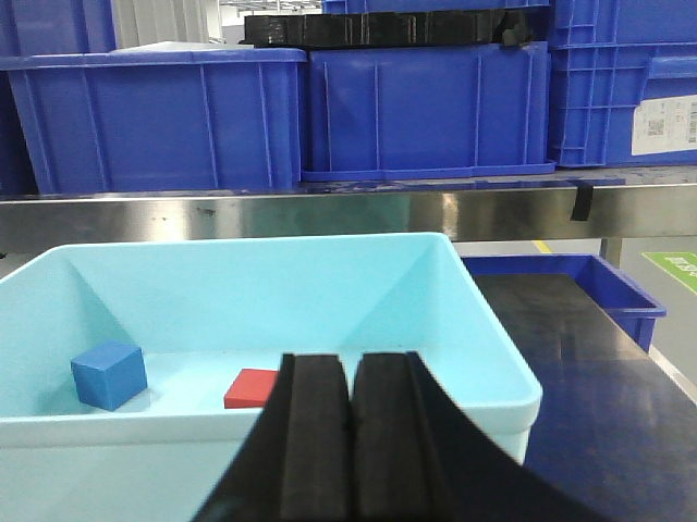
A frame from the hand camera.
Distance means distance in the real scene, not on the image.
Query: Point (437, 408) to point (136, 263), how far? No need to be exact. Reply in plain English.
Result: The Euclidean distance from point (437, 408) to point (136, 263) measures 393 mm.
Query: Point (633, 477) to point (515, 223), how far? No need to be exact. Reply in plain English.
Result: The Euclidean distance from point (633, 477) to point (515, 223) measures 316 mm.
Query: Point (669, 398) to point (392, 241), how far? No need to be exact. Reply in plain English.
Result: The Euclidean distance from point (669, 398) to point (392, 241) measures 230 mm.
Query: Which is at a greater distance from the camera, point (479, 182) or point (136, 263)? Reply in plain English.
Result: Of point (479, 182) and point (136, 263), the one farther from the camera is point (479, 182).
